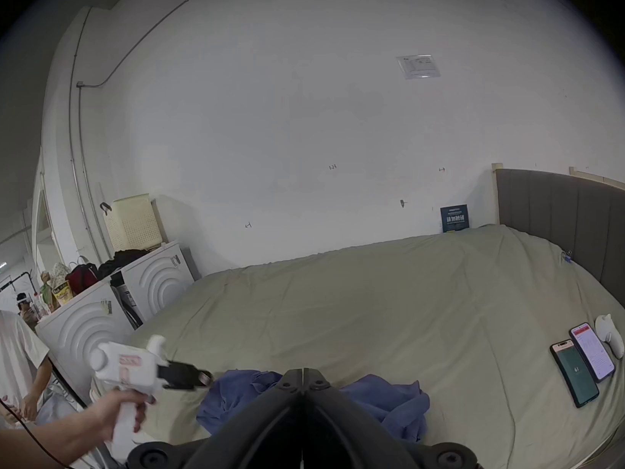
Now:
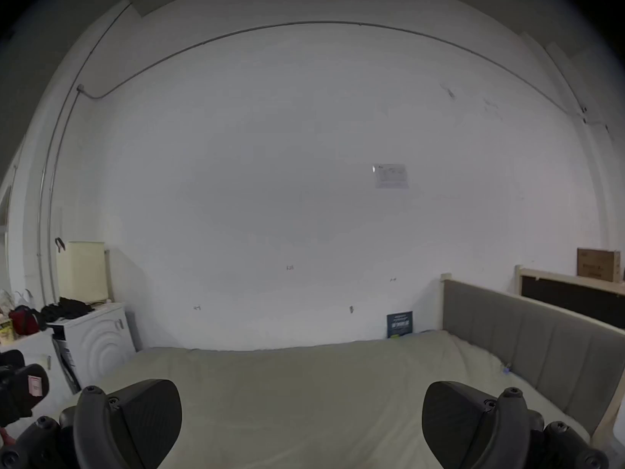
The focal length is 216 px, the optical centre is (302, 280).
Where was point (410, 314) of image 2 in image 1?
[464, 208]
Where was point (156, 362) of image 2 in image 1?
[213, 283]
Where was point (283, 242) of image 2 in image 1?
[321, 144]
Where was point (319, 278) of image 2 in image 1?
[364, 173]
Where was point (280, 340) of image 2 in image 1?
[333, 243]
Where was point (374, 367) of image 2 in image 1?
[429, 254]
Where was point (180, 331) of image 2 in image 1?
[234, 253]
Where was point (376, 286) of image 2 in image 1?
[425, 177]
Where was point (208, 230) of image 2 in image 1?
[245, 150]
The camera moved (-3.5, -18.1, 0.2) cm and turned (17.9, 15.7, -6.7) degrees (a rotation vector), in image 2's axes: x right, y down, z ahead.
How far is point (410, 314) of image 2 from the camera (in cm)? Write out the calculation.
In image 1: (464, 208)
Lens distortion: too large to triangulate
Estimated depth: about 125.1 cm
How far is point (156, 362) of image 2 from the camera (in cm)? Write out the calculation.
In image 1: (213, 283)
Lens distortion: too large to triangulate
Estimated depth: about 103.8 cm
